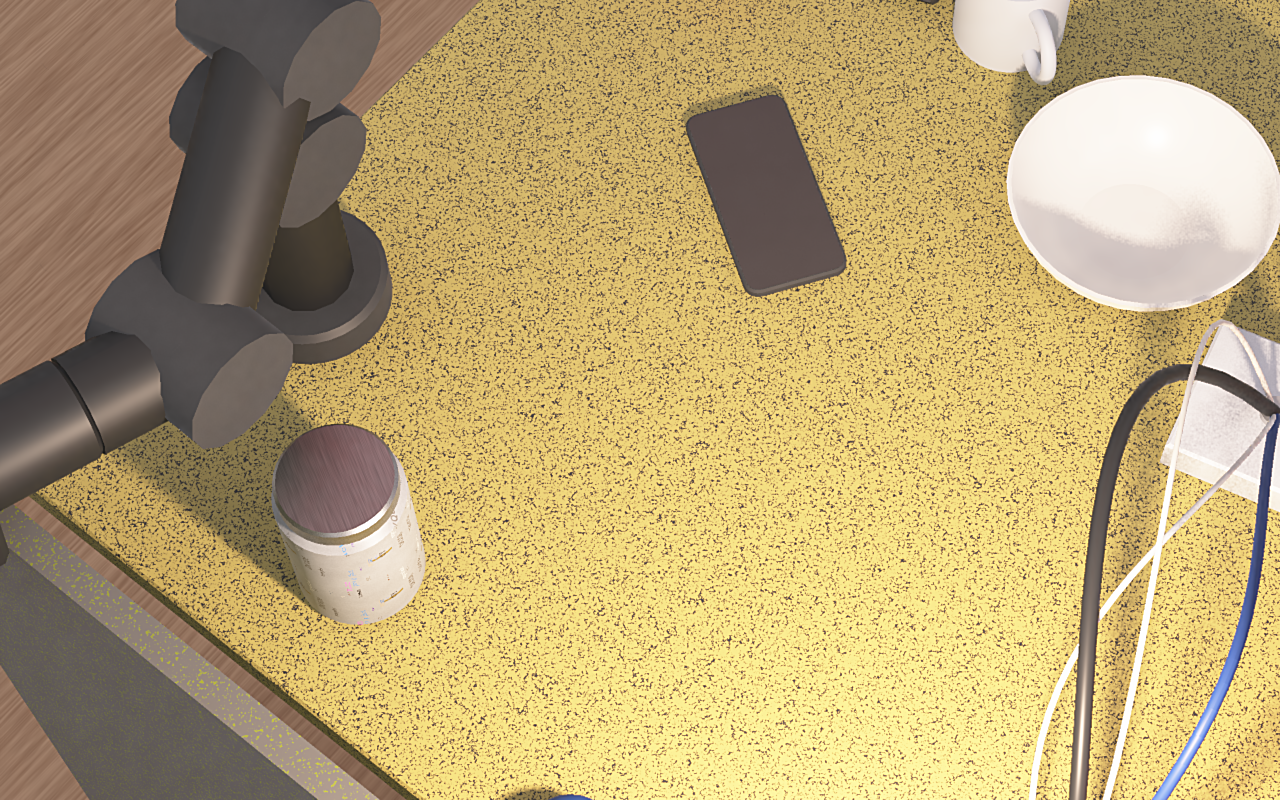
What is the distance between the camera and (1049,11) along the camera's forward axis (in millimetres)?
1730

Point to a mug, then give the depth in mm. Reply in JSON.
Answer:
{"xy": [1012, 34], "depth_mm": 1744}

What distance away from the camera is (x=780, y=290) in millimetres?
1706

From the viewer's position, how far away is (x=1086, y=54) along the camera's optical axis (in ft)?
5.865

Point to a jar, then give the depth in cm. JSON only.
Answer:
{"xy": [348, 523], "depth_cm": 149.9}

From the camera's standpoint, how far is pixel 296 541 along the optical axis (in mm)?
1515

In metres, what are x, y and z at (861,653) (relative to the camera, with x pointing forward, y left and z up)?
(1.590, -0.134, -0.154)

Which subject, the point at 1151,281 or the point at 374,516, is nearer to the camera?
the point at 374,516

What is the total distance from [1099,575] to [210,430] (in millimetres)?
495

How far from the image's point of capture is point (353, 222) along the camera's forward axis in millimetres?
1702

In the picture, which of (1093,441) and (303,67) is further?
(1093,441)

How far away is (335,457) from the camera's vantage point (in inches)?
59.78

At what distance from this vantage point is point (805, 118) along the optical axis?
5.809 feet

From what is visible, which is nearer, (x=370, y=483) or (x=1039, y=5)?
(x=370, y=483)

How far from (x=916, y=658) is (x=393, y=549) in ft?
1.061

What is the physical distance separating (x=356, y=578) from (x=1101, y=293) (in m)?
0.514

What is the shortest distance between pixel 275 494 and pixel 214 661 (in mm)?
1058

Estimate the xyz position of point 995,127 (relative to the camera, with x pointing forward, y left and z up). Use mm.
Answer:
(1762, -239, 183)

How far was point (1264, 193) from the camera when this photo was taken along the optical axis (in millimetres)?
1682
